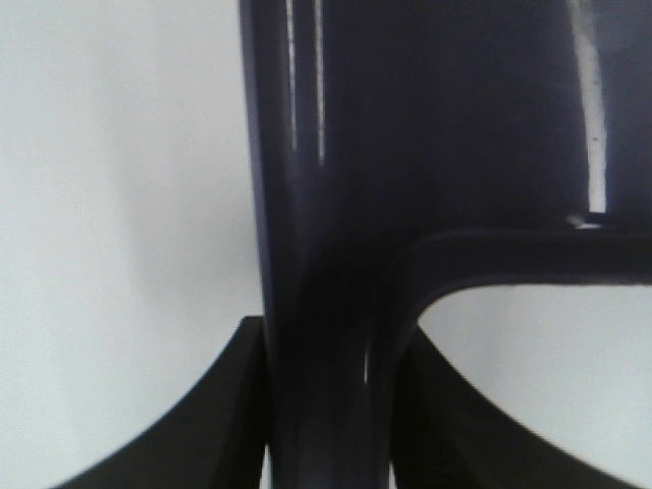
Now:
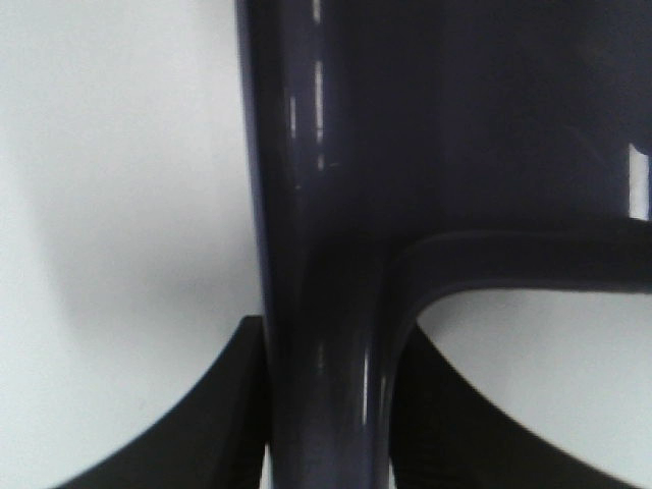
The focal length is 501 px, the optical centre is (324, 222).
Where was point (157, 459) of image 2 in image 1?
on the gripper
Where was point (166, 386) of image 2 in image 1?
hidden
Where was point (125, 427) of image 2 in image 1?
hidden
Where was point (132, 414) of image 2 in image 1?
hidden
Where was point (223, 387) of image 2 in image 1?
on the gripper
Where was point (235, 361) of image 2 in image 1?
on the gripper
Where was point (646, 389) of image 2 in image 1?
[595, 376]
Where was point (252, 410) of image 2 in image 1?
on the gripper
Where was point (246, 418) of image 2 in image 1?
on the gripper
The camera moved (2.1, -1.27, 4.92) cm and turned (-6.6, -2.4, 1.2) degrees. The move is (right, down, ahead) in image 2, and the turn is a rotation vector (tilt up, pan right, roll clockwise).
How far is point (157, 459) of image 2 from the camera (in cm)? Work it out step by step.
Match in image 1: it moves with the camera, so can't triangulate
Estimated depth: about 6.6 cm
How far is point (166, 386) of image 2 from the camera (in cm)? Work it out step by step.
Match in image 1: hidden, so can't triangulate
Estimated depth: about 15.2 cm
